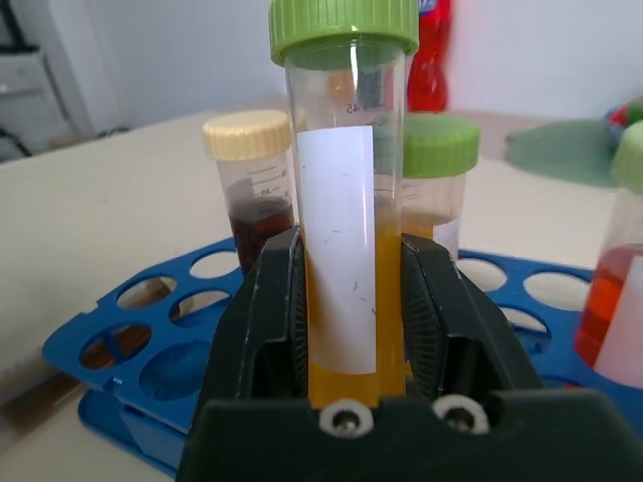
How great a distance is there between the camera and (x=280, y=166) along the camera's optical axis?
6.53 inches

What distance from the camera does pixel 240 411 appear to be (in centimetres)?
6.0

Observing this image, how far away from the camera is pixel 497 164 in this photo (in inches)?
17.60

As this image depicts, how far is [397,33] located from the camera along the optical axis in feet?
0.262

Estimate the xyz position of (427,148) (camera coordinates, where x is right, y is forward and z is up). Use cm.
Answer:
(3.3, 12.0, 2.8)

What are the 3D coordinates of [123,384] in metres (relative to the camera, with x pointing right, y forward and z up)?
(-0.069, 0.145, -0.051)

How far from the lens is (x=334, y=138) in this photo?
0.087 meters

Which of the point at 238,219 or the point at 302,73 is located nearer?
the point at 302,73

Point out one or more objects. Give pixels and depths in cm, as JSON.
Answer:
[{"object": "pale cap", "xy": [248, 137], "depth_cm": 15.6}, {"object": "yellow-liquid test tube", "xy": [347, 250], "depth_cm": 9.0}]

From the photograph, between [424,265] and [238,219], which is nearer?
[424,265]

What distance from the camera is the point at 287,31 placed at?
0.265 ft

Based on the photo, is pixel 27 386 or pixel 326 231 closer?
pixel 326 231

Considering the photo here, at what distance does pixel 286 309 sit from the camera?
0.070 metres

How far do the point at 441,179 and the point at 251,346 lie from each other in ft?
0.293

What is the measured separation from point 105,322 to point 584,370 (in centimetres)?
18.8

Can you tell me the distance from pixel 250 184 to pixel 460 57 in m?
0.621

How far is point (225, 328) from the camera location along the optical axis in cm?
6.8

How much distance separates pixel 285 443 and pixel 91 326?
6.14 inches
